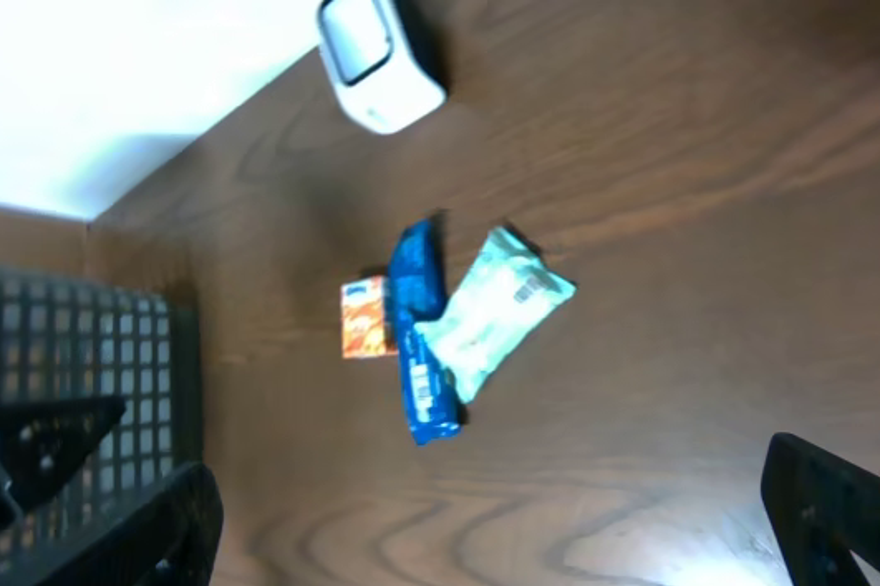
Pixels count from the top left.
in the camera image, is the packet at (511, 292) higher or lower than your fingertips higher
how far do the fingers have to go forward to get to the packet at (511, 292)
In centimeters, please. 30.7cm
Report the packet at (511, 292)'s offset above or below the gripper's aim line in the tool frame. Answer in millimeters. 99mm down
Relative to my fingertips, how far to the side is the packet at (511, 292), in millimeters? 25mm to the right
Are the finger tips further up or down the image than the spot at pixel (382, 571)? up
